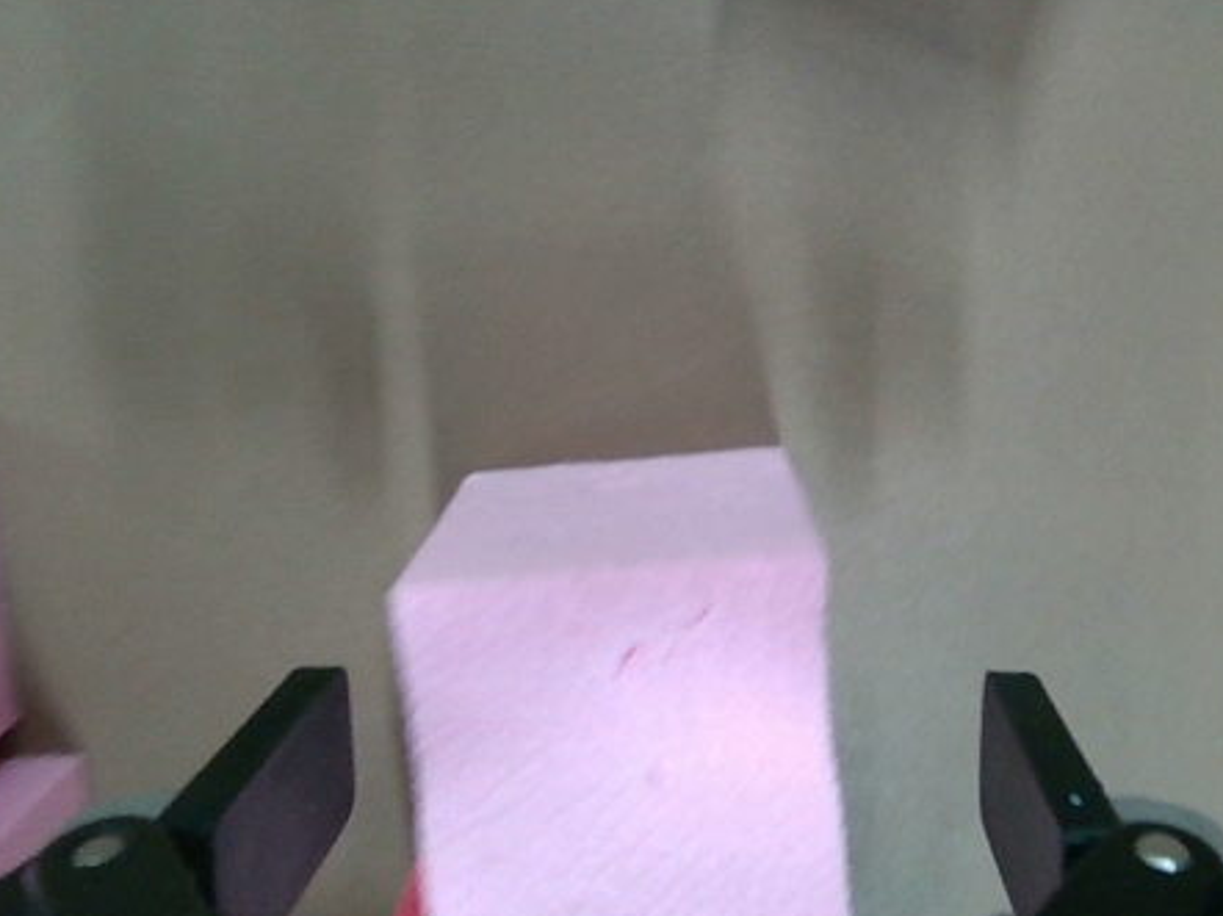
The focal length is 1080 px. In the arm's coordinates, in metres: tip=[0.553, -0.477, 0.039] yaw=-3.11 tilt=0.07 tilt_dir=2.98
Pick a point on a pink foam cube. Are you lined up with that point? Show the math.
Pink foam cube: at (621, 698)
Where the gripper would land: (666, 732)
Offset right in the picture ≈ -0.005 m
Offset up in the picture ≈ 0.019 m
Picture right, in the arm's axes = (cos(yaw), sin(yaw)) = (cos(-3.11), sin(-3.11)) = (-1.000, -0.032)
Picture up, in the arm's axes = (-sin(yaw), cos(yaw)) = (0.032, -1.000)
Move = offset right × picture right + offset up × picture up = -0.005 × (-1.000, -0.032) + 0.019 × (0.032, -1.000) = (0.006, -0.019) m
Target = tip + move = (0.553, -0.477) + (0.006, -0.019) = (0.559, -0.496) m
Distance to move = √(0.006² + (-0.019)²) = 0.01992 m
Lined up (within 0.02 m)? 0.01992 < 0.02, so yes
